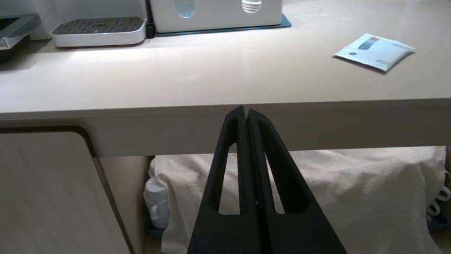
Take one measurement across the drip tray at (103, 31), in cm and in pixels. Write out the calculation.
True span ≈ 18.8 cm
Edges: (50, 34), (144, 29)
Apparent span = √((144 − 50)² + (34 − 29)²) = 94 px
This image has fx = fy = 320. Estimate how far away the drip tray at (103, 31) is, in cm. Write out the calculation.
Distance from the camera = focal length × true span / apparent span = 320 × 18.8 / 94 = 64.0 cm
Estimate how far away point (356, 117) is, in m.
0.478
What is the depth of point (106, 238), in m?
0.676
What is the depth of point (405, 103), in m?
0.465
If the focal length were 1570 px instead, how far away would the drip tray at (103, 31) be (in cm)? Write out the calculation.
Distance from the camera = focal length × true span / apparent span = 1570 × 18.8 / 94 = 314.0 cm
